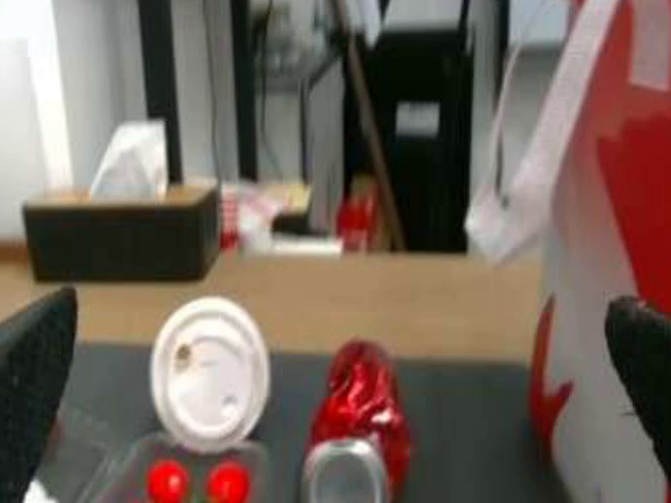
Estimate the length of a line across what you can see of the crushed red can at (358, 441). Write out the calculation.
Physical size ≈ 7.0 cm
Edge pixels: (310, 431), (410, 452)
Size in the image = √((410 − 310)² + (452 − 431)²) = 102 px
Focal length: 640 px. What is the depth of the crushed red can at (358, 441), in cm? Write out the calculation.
Distance from the camera = focal length × physical size ÷ size in the image = 640 × 7.0 ÷ 102 = 43.9 cm
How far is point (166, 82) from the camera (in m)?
0.972
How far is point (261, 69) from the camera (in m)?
1.859
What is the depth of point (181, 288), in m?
0.791
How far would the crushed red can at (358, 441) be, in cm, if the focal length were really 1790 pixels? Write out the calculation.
Distance from the camera = focal length × physical size ÷ size in the image = 1790 × 7.0 ÷ 102 = 122.8 cm
